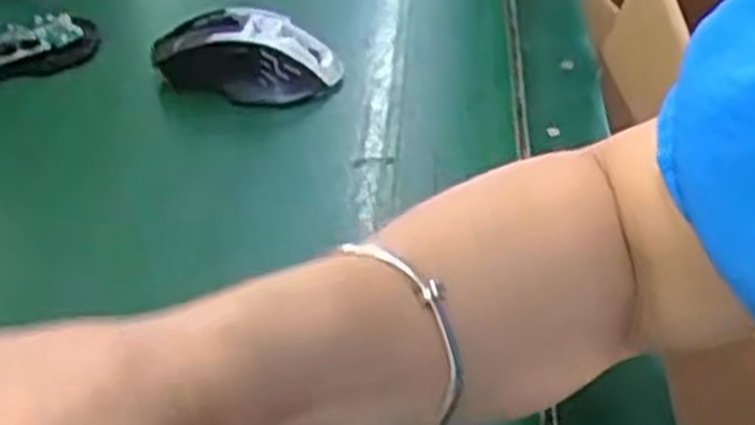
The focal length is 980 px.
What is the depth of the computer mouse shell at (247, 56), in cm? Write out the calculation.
Edge pixels: (151, 57), (343, 67)
True size: about 11.9 cm
Size in the image = sqrt((343 - 151)^2 + (67 - 57)^2) = 192 px
Depth = focal length * true size / size in the image = 980 * 11.9 / 192 = 60.7 cm
